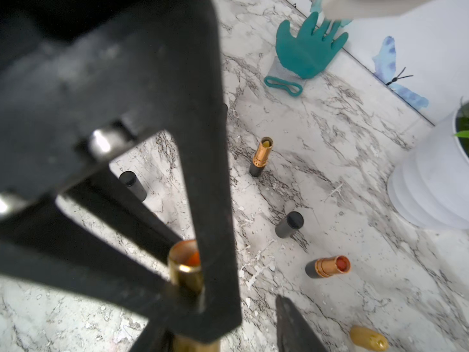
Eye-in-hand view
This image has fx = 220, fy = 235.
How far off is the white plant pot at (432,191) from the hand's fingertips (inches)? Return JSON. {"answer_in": 11.0}
